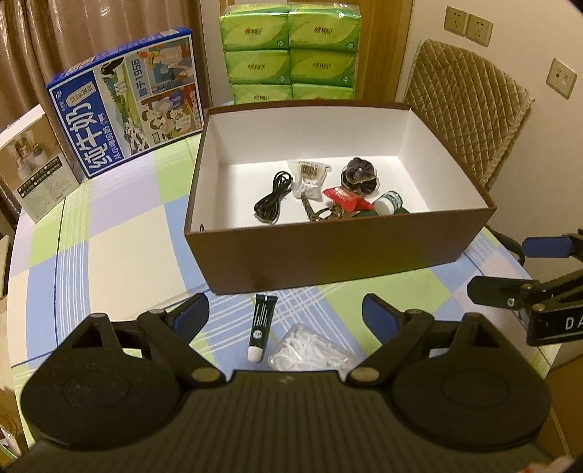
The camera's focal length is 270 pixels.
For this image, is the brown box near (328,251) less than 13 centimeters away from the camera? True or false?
False.
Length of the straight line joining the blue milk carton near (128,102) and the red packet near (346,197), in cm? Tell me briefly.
About 41.8 centimeters, straight-line.
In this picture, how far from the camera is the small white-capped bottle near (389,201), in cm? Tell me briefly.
Approximately 36.8 centimeters.
